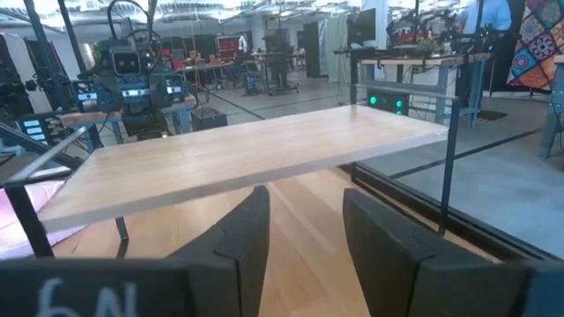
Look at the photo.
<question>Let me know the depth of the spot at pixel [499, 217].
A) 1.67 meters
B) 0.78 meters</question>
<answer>A) 1.67 meters</answer>
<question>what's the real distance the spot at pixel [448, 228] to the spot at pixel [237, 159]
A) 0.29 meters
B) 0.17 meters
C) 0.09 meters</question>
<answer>A) 0.29 meters</answer>
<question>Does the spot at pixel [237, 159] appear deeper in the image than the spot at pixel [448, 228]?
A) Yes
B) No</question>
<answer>B) No</answer>
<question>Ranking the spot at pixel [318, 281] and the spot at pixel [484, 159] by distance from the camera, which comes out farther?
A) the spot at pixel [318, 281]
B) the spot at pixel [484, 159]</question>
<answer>B) the spot at pixel [484, 159]</answer>
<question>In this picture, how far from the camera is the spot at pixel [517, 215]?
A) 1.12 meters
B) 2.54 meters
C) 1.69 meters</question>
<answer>C) 1.69 meters</answer>
